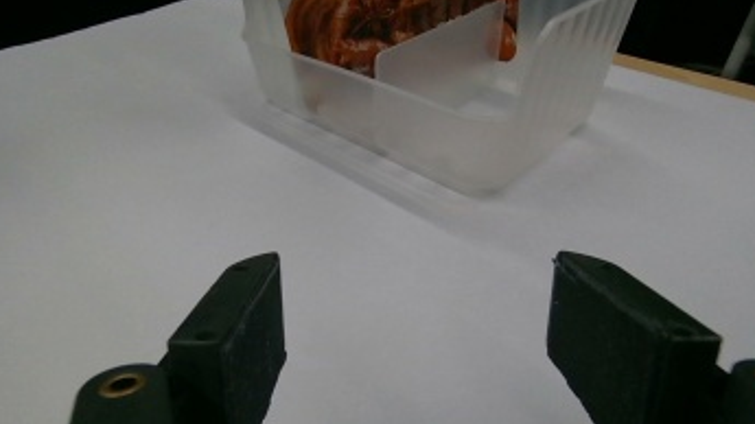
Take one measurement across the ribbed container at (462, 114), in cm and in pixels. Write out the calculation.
Actual size ≈ 23.0 cm
Opposite edges: (263, 91), (598, 91)
Size in the image = 598 - 263 = 335 px
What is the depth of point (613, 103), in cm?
33.6
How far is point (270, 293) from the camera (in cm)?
8.5
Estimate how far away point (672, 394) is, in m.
0.068
